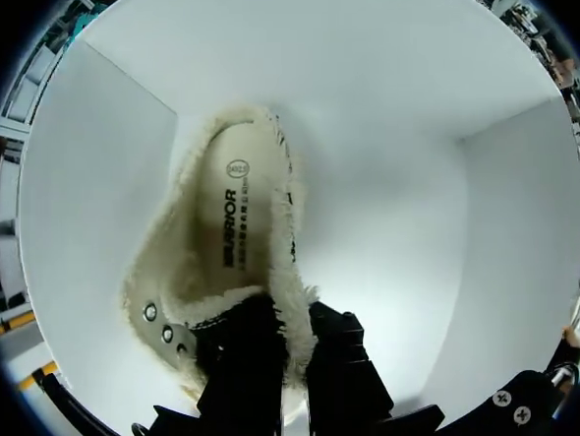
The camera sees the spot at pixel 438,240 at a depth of 0.157 m.
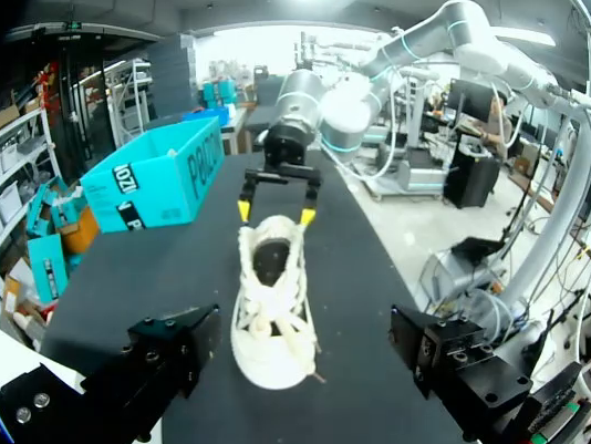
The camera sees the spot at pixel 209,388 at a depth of 0.208 m.
